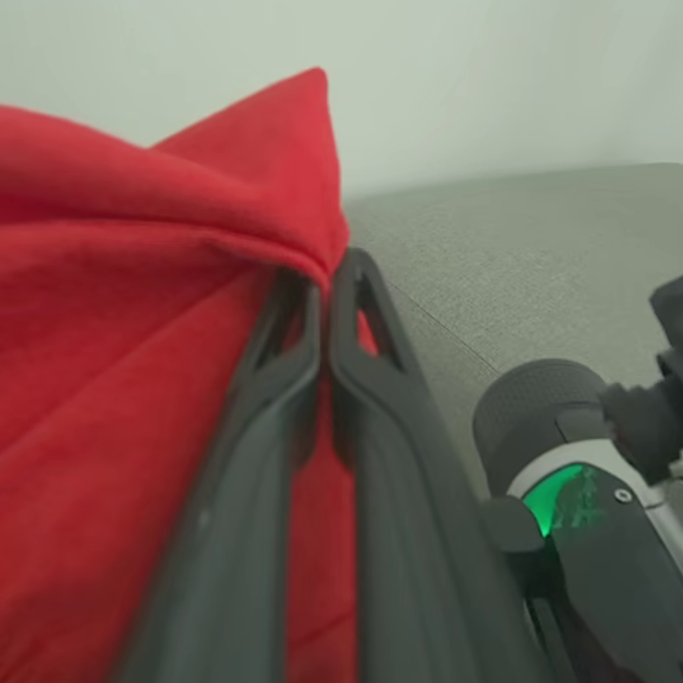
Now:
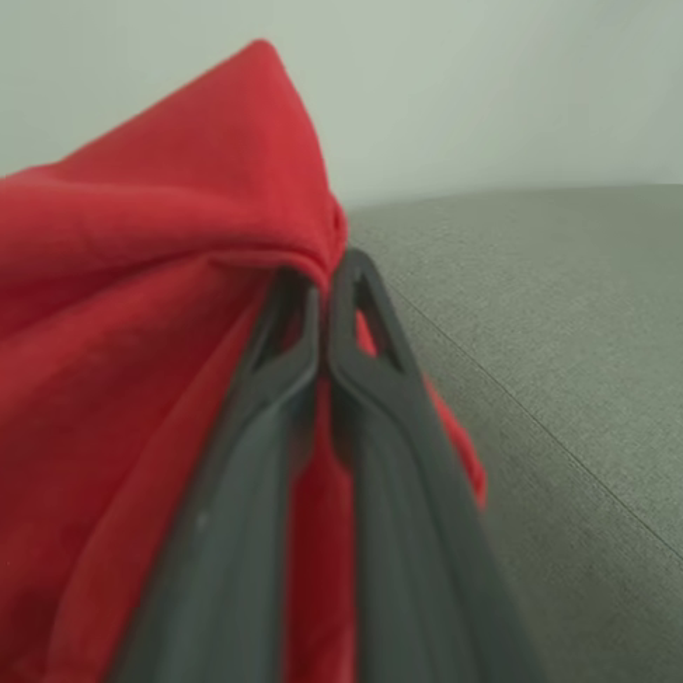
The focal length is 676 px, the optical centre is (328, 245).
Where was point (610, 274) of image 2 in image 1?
[591, 251]
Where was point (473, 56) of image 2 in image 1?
[448, 46]
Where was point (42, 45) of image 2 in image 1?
[26, 56]
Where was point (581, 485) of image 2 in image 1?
hidden
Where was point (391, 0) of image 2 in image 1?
out of view
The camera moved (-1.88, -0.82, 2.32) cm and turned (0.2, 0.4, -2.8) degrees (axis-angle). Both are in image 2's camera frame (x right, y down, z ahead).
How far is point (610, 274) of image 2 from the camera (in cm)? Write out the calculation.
Same point in image 1: (591, 251)
Lens distortion: small
With the camera's turn undone = (591, 251) rotated by (-0.2, -0.4, 2.8) degrees = (585, 266)
Parallax in x = 585 - 610 = -25 px
Pixels from centre = 585 - 328 = 257 px
Depth = (focal length × move right - pixels from centre × move ahead) / parallax = (676 × (-1.88) - 257 × 2.32) / (-25) = (-1270.88 - 596.24) / (-25) = -1867.12 / (-25) = 74.7 cm
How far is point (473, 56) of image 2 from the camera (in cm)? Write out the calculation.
Same point in image 1: (448, 46)
Lens distortion: small
With the camera's turn undone = (448, 46) rotated by (-0.2, -0.4, 2.8) degrees = (453, 55)
Parallax in x = 453 - 473 = -20 px
Pixels from centre = 453 - 328 = 125 px
Depth = (focal length × move right - pixels from centre × move ahead) / parallax = (676 × (-1.88) - 125 × 2.32) / (-20) = (-1270.88 - 290) / (-20) = -1560.88 / (-20) = 78.0 cm
